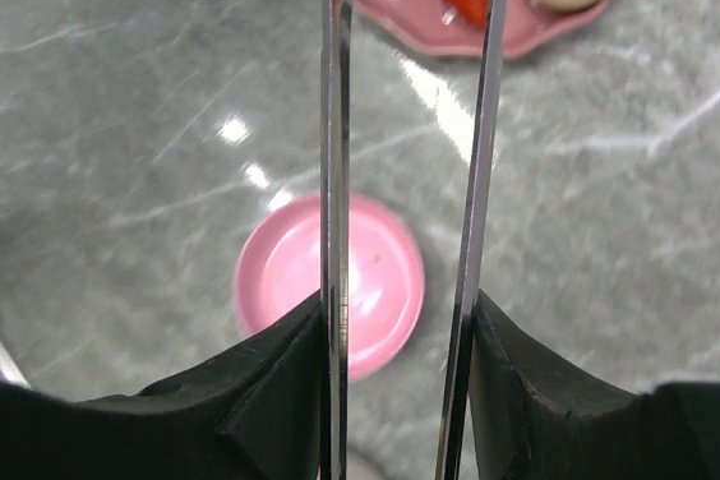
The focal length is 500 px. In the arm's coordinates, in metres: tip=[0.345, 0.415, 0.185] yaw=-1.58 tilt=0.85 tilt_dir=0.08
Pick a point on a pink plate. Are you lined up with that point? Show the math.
Pink plate: at (278, 262)
Going straight down, the gripper lands at: (439, 257)
Gap right in the image ≈ -0.101 m
Gap up in the image ≈ -0.003 m
Image right, in the arm's axes = (cos(yaw), sin(yaw)) = (cos(-1.58), sin(-1.58)) = (-0.009, -1.000)
Image up, in the arm's axes = (-sin(yaw), cos(yaw)) = (1.000, -0.009)
Move = gap right × image right + gap up × image up = -0.101 × (-0.009, -1.000) + (-0.003) × (1.000, -0.009) = (-0.002, 0.101) m
Target = tip + move = (0.345, 0.415) + (-0.002, 0.101) = (0.343, 0.516) m
Length of the move = √((-0.002)² + 0.101²) = 0.101 m
Lined up (within 0.02 m)? 0.101 ≥ 0.02, so no
